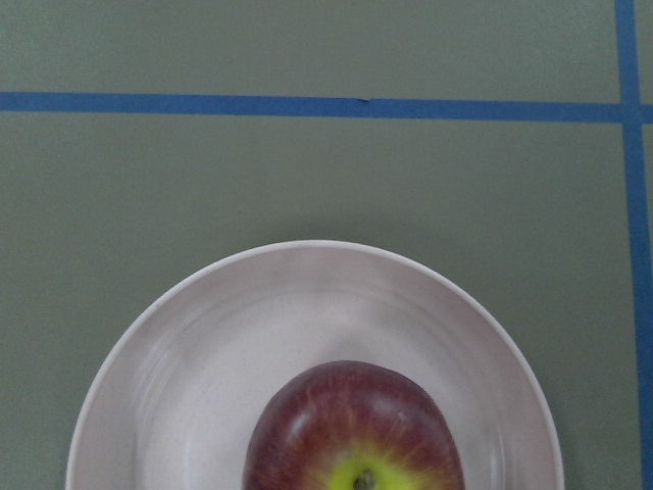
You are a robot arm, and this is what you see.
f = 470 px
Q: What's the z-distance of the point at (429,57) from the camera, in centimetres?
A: ~23.6 centimetres.
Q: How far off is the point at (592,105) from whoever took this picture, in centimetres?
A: ~23.4 centimetres.
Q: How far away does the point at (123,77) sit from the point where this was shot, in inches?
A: ~9.2 inches.
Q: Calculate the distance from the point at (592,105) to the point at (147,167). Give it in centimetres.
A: ~22.1 centimetres.
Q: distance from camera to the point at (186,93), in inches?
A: ~9.2 inches.
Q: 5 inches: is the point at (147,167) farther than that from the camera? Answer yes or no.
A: Yes.
